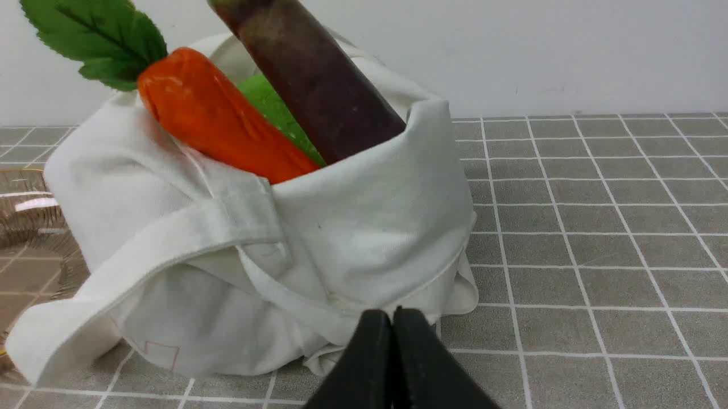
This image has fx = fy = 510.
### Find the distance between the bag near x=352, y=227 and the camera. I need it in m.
0.262 metres.

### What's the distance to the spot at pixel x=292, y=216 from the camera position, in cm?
25.3 centimetres.

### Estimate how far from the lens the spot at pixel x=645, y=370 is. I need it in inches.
12.3 inches.

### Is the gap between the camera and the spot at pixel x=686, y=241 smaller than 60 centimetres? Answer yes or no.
Yes.

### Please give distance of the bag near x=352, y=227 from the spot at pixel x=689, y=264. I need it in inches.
10.9 inches.

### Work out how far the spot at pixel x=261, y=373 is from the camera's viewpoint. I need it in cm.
29.6 centimetres.

